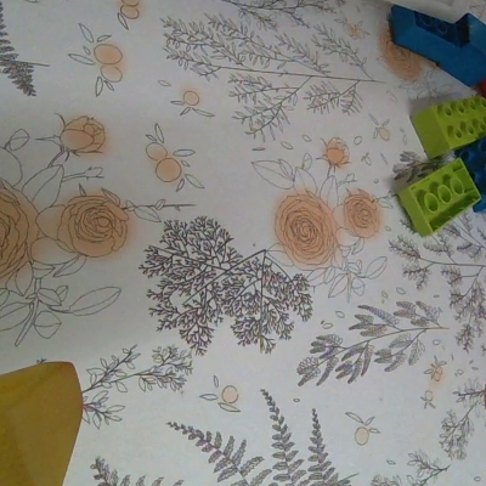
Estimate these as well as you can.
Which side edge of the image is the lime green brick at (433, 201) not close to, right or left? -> Left
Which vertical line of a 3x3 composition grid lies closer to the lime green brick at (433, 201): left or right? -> Right
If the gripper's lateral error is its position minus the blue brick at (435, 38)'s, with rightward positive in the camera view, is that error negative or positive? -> Negative
